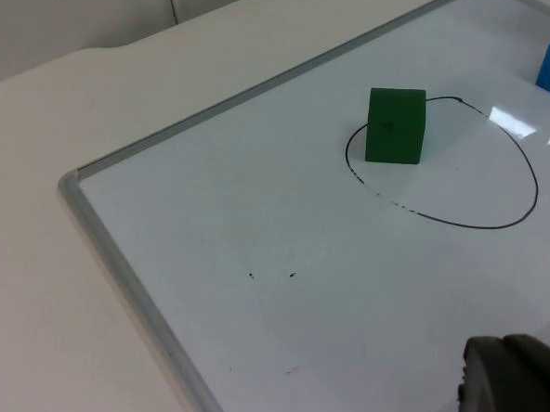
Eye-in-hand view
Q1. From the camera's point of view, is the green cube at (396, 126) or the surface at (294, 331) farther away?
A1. The green cube at (396, 126) lies farther out.

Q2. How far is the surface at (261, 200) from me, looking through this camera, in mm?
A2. Roughly 516 mm.

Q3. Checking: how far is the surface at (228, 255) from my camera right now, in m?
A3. Looks like 0.478 m.

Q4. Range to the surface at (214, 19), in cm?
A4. 73.4 cm from the camera.

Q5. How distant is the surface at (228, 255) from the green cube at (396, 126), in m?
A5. About 0.186 m.

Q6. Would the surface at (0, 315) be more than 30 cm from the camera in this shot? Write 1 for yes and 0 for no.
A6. 1

